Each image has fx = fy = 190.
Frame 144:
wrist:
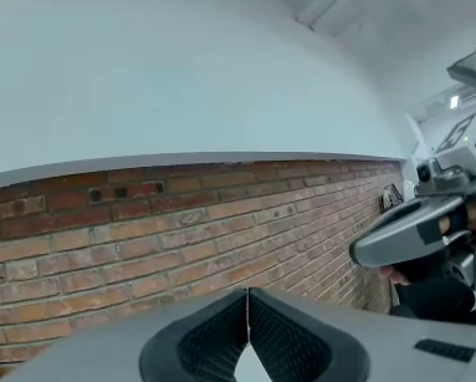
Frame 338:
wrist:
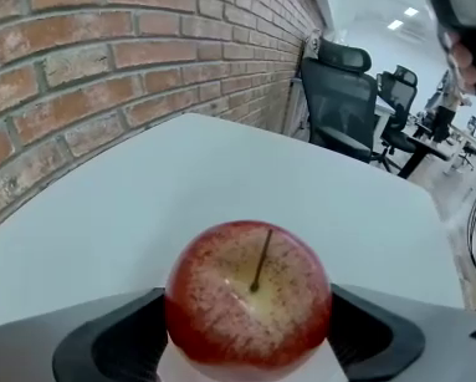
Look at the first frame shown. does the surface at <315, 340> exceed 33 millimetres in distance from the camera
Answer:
yes
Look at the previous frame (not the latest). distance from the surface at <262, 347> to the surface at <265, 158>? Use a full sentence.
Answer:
As the crow flies, the surface at <262, 347> to the surface at <265, 158> is 693 millimetres.
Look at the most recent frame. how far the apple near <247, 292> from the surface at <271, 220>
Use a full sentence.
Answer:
The straight-line distance between the apple near <247, 292> and the surface at <271, 220> is 144 millimetres.
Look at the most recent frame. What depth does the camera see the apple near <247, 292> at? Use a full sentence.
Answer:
The distance from the camera to the apple near <247, 292> is 70 millimetres.
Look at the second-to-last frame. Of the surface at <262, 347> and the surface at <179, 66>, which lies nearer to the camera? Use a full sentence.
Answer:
Comparing how far the surface at <262, 347> and the surface at <179, 66> are from the camera, the nearer is the surface at <262, 347>.
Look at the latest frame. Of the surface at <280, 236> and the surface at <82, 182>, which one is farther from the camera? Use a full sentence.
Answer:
Of the surface at <82, 182> and the surface at <280, 236>, the more distant from the viewpoint is the surface at <82, 182>.
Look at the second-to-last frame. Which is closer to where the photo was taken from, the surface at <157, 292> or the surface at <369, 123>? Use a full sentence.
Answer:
Comparing the surface at <157, 292> with the surface at <369, 123>, the nearer to the camera is the surface at <157, 292>.
